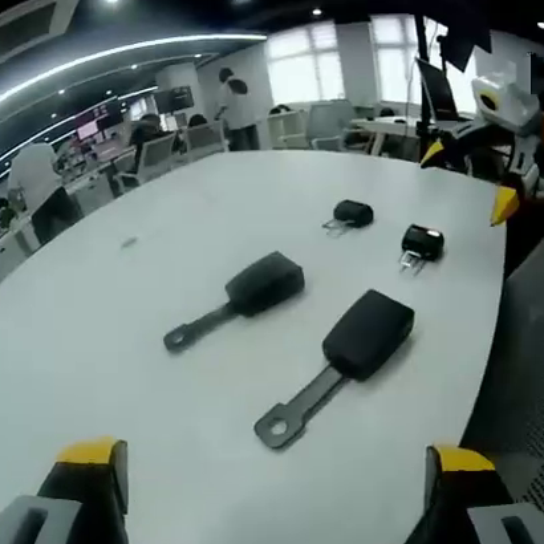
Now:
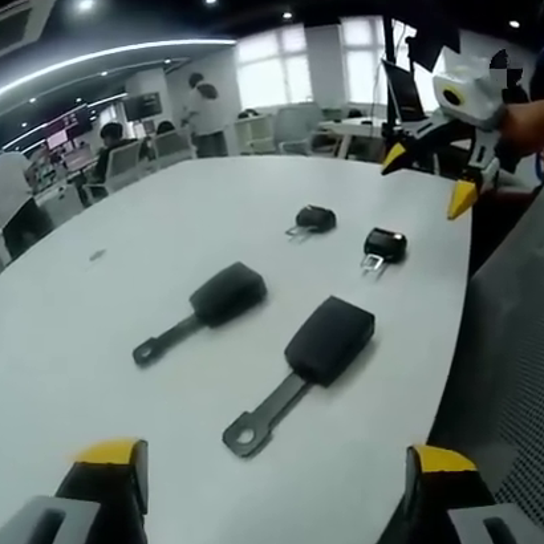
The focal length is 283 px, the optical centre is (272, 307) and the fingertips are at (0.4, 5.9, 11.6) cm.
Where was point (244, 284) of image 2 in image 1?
[282, 274]
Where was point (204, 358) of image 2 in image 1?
[238, 348]
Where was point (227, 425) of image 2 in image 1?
[260, 416]
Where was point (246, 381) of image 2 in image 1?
[279, 373]
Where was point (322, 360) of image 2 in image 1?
[361, 354]
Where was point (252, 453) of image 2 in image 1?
[285, 445]
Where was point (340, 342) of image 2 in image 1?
[379, 337]
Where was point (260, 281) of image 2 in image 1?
[298, 272]
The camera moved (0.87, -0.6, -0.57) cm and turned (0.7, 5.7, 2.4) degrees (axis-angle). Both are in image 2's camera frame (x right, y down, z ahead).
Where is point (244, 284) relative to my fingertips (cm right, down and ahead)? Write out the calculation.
In image 1: (282, 274)
Lens distortion: small
Without the rotation = (282, 274) rotated by (-0.7, -5.7, -2.4) degrees = (253, 278)
Disparity in x = 253 - 244 = 9 px, too small to triangulate
Depth by eye ~ 29.5 cm
Right of the camera = (x - centre x) * depth / focal length = (244 - 272) * 29.5 / 283 = -2.9 cm
Down from the camera = (y - centre y) * depth / focal length = (284 - 307) * 29.5 / 283 = -2.4 cm
From the fingertips = (right, down, depth) - fingertips = (-2.9, -2.4, 29.5) - (0.4, 5.9, 11.6) = (-3.3, -8.3, 17.9) cm
Between the fingers? no
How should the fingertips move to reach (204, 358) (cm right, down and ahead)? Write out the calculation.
In image 1: (238, 348)
Lens distortion: small
Without the rotation = (238, 348) rotated by (-0.7, -5.7, -2.4) degrees = (211, 354)
Disparity in x = 211 - 204 = 7 px, too small to triangulate
Depth by eye ~ 25.3 cm
Right of the camera ~ -6.2 cm
Down from the camera ~ 4.7 cm
From the fingertips = (right, down, depth) - fingertips = (-6.2, 4.7, 25.3) - (0.4, 5.9, 11.6) = (-6.6, -1.2, 13.7) cm
Between the fingers? no
